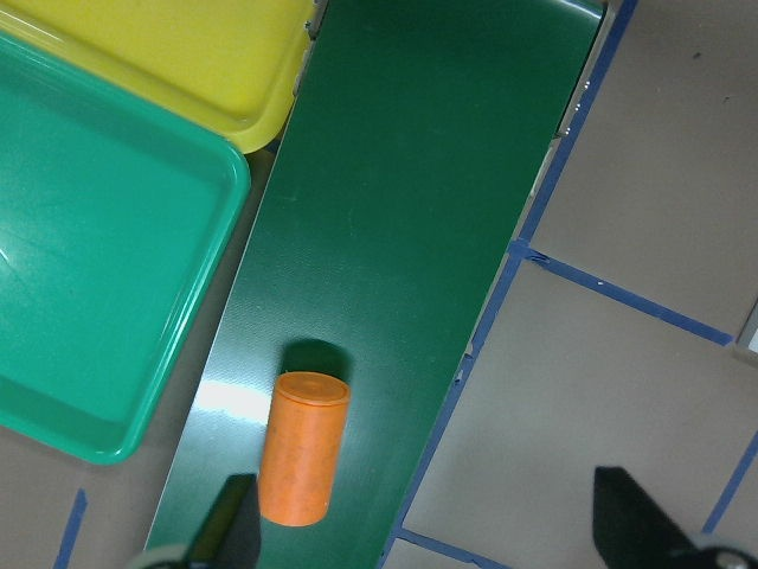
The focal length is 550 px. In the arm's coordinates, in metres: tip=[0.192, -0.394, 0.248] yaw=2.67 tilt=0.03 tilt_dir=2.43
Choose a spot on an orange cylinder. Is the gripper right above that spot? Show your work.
Orange cylinder: pixel (309, 402)
Where the gripper would land: (392, 342)
Gap right in the image ≈ -0.051 m
Gap up in the image ≈ -0.028 m
Image right, in the arm's axes = (cos(yaw), sin(yaw)) = (cos(2.67), sin(2.67)) = (-0.891, 0.454)
Image up, in the arm's axes = (-sin(yaw), cos(yaw)) = (-0.454, -0.891)
Move = gap right × image right + gap up × image up = -0.051 × (-0.891, 0.454) + (-0.028) × (-0.454, -0.891) = (0.058, 0.002) m
Target = tip + move = (0.192, -0.394) + (0.058, 0.002) = (0.250, -0.392) m
Distance to move = √(0.058² + 0.002²) = 0.058 m
Lined up (within 0.02 m)? 0.058 ≥ 0.02, so no
